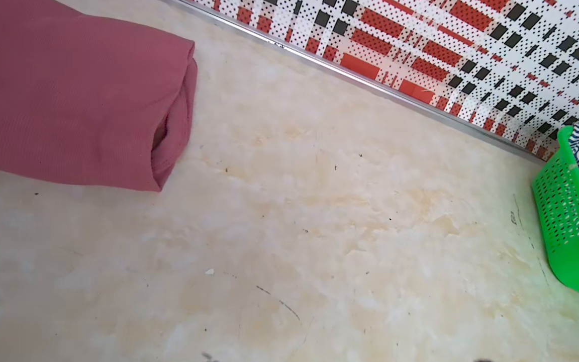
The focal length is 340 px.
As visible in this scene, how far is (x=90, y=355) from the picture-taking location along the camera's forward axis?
25.2 centimetres

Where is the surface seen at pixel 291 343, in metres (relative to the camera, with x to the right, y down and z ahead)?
(0.004, 0.129, 0.289)

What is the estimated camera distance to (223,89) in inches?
16.69

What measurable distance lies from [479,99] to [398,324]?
453 millimetres

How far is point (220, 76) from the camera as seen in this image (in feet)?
1.43

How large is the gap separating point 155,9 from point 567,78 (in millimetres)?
647

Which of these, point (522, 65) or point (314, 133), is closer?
point (314, 133)

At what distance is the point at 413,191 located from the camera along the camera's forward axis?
0.43 m

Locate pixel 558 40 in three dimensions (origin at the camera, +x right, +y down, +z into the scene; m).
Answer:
(0.424, -0.208, 0.476)

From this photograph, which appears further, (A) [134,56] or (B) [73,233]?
(A) [134,56]

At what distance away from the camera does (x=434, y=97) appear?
59.6cm

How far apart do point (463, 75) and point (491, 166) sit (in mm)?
159

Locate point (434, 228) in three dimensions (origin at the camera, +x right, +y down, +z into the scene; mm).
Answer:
(187, 57, 409)

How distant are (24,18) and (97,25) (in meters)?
0.05

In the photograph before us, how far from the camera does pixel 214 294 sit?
295mm

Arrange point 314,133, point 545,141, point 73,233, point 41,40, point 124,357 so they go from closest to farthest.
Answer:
point 124,357 < point 73,233 < point 41,40 < point 314,133 < point 545,141

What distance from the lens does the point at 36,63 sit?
0.33 metres

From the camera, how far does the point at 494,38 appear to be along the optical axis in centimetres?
49.7

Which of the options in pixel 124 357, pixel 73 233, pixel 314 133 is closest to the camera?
pixel 124 357

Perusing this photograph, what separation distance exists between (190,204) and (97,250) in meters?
0.08

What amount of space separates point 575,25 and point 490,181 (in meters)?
0.25

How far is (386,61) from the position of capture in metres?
0.56

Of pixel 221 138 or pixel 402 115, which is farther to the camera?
pixel 402 115
